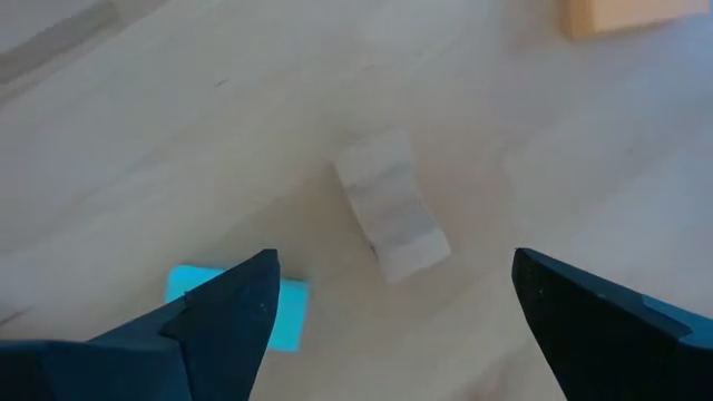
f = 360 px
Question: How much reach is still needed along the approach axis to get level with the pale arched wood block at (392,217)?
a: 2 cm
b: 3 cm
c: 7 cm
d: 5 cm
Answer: c: 7 cm

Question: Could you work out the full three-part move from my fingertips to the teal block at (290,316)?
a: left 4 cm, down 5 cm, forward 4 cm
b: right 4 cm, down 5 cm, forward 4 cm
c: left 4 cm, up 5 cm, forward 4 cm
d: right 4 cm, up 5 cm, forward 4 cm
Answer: a: left 4 cm, down 5 cm, forward 4 cm

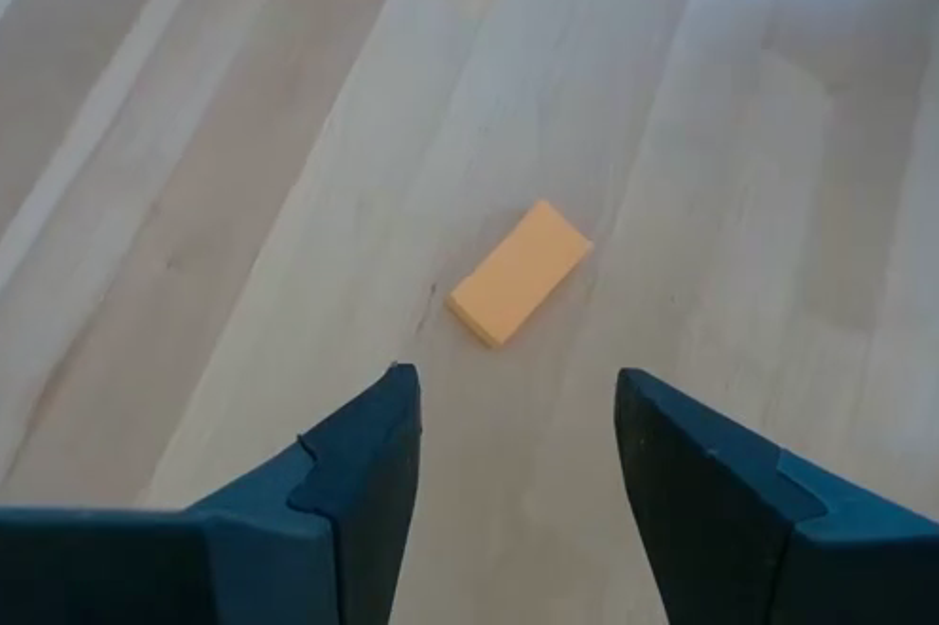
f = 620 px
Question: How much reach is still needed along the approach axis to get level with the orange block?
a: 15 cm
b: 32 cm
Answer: a: 15 cm

